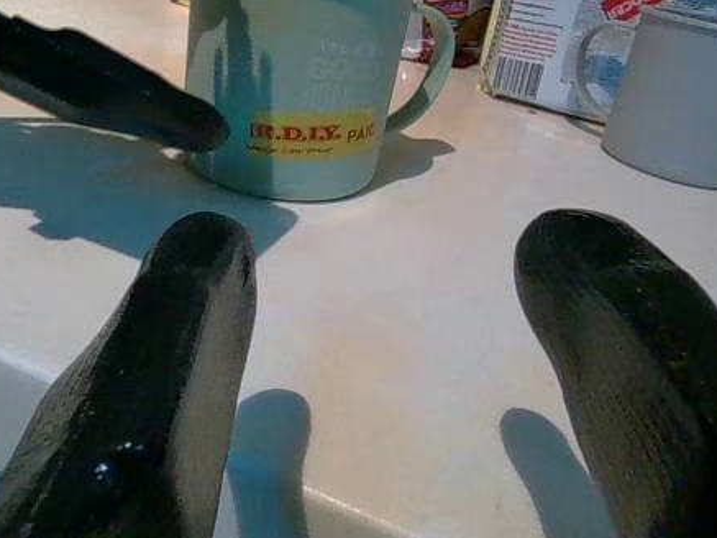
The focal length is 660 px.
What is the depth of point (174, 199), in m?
0.222
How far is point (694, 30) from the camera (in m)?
0.322
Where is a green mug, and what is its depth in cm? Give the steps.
Pixel: (299, 72)
Edge pixels: (186, 67), (394, 83)
Size in the image = sqrt((394 - 186)^2 + (83 - 67)^2) = 209 px
Physical size: about 7.4 cm
Depth = focal length * physical size / size in the image = 660 * 7.4 / 209 = 23.4 cm
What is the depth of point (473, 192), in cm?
27.8
